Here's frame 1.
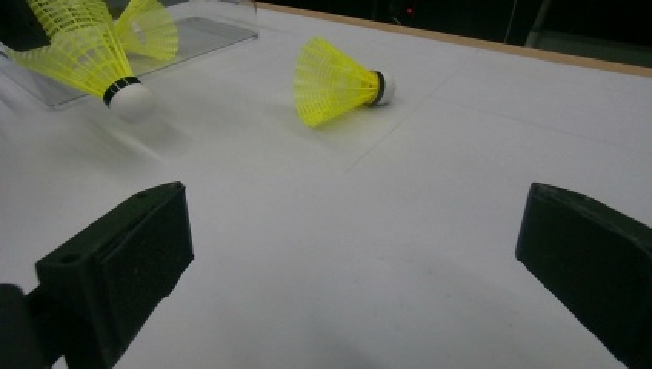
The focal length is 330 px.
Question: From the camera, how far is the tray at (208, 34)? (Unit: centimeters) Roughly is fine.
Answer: 38

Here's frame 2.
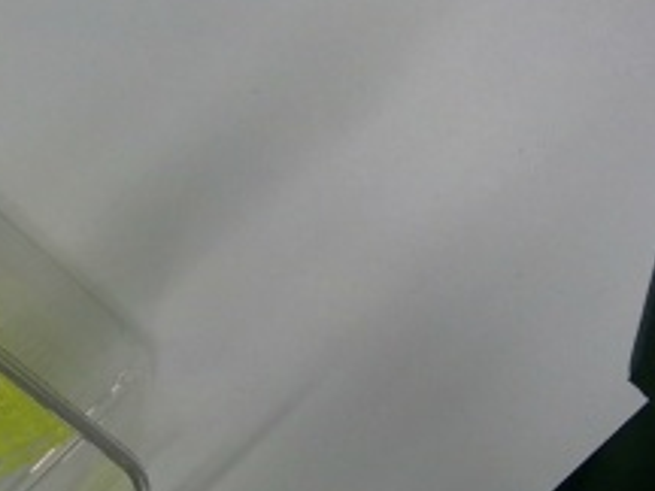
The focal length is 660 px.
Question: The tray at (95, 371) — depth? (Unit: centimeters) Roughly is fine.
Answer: 18

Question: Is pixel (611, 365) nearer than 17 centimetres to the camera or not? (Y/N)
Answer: N

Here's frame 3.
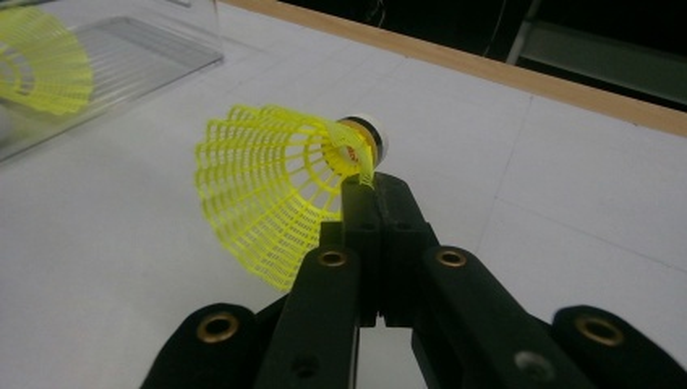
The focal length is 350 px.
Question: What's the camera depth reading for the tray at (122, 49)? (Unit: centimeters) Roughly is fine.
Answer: 26

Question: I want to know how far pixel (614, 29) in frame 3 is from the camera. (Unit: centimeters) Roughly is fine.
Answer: 120

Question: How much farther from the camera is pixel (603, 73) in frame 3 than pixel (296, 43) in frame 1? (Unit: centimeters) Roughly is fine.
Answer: 86

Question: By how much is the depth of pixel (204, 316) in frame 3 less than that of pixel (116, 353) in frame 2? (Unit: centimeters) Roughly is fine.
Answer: 12

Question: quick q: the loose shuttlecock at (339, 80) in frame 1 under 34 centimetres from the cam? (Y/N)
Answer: Y

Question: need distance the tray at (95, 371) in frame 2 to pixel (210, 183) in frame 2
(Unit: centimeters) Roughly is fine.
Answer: 6

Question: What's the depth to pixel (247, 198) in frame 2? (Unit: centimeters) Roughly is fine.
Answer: 19

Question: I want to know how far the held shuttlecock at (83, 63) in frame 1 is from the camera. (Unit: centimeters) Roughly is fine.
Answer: 20

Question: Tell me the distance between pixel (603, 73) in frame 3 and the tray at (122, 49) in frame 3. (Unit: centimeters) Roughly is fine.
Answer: 154

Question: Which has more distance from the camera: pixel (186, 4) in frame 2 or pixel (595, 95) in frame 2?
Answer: pixel (595, 95) in frame 2

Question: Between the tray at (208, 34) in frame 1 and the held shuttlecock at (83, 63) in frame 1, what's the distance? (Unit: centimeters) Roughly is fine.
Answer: 20

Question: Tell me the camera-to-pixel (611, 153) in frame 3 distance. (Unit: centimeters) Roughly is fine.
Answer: 25

